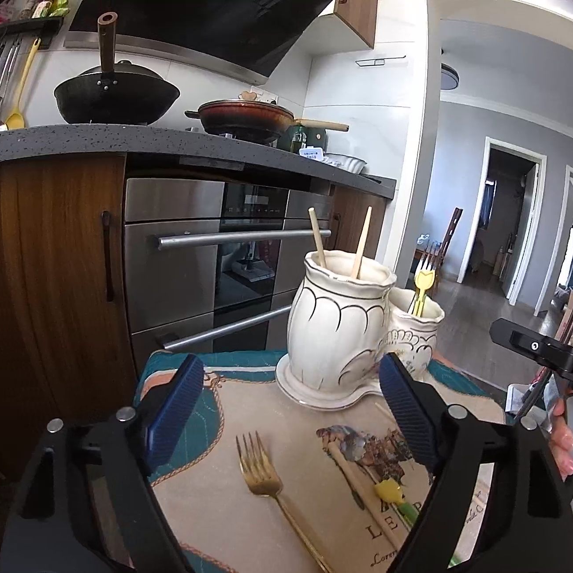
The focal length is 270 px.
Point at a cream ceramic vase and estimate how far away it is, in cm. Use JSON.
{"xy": [337, 323], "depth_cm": 21.8}
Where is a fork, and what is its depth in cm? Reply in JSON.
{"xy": [261, 478], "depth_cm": 18.3}
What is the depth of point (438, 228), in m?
3.232
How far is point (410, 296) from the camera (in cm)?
30.8
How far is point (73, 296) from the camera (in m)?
0.347
